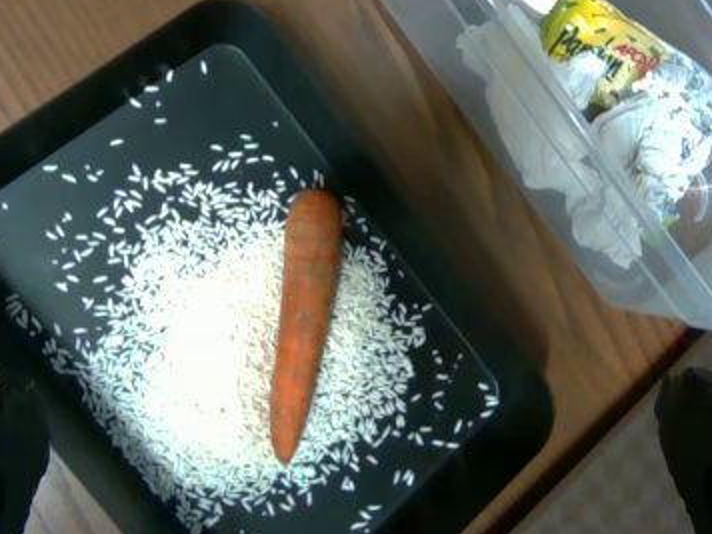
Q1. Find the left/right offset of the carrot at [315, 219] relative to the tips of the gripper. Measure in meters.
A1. left: 0.016 m

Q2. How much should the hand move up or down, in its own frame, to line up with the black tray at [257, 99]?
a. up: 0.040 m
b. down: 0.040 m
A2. b. down: 0.040 m

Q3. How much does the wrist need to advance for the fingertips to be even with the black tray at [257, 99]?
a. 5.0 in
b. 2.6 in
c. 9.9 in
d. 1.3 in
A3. c. 9.9 in

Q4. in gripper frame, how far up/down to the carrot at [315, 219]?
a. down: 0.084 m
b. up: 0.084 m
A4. a. down: 0.084 m

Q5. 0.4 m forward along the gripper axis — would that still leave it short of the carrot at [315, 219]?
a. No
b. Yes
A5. a. No

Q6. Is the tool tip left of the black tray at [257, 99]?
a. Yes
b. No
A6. b. No

